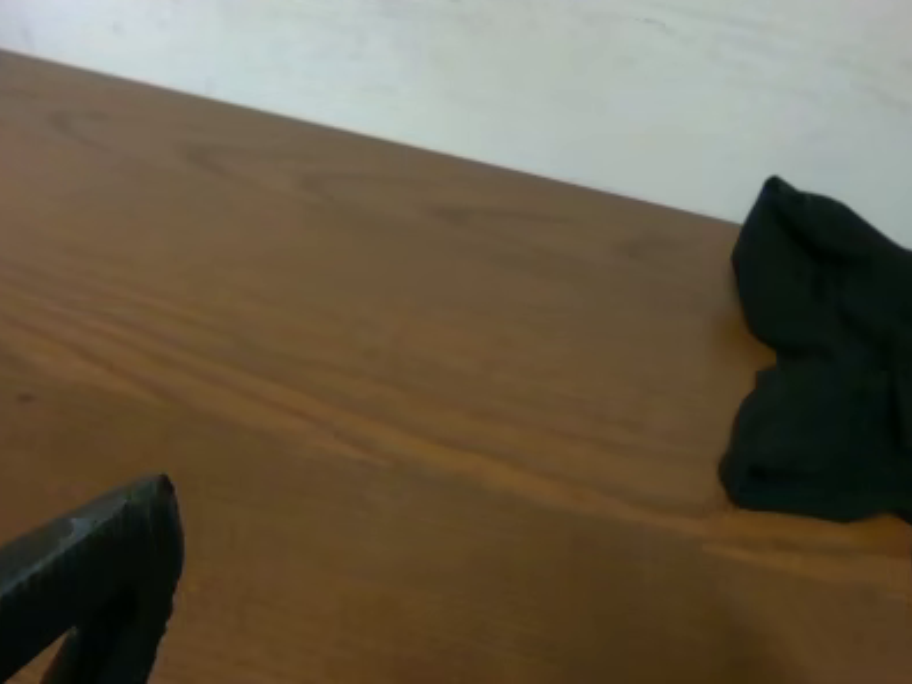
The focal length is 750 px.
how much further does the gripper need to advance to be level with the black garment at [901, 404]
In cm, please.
24.8 cm.
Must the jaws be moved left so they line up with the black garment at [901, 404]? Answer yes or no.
No.
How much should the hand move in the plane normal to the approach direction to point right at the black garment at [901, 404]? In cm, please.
Right 18.0 cm / down 15.3 cm.
